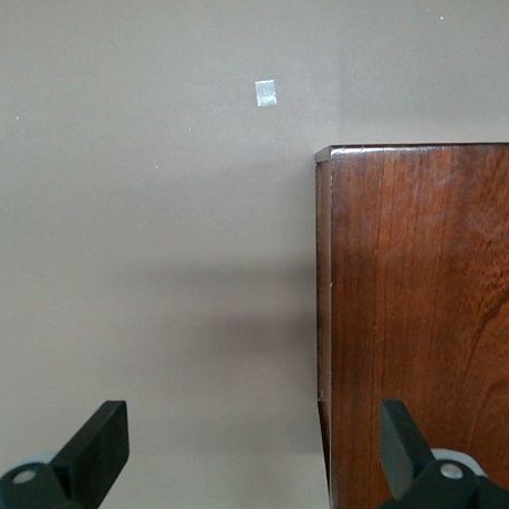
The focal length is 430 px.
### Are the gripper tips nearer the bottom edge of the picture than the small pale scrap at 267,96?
yes

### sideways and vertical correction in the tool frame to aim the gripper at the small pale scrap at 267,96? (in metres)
0.008 metres left and 0.216 metres up

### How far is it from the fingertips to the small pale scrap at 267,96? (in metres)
0.441 metres

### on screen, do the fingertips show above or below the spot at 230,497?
above

